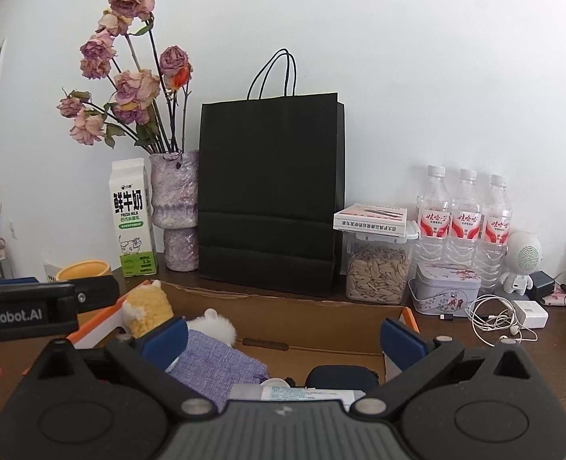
The camera's distance to the spot at (124, 309) comes out to 28.1 centimeters.
Comparing the spot at (163, 151) and the spot at (465, 376), the smaller distance from the camera belongs to the spot at (465, 376).
In camera coordinates, the spot at (240, 228) has a depth of 51.4 centimeters.
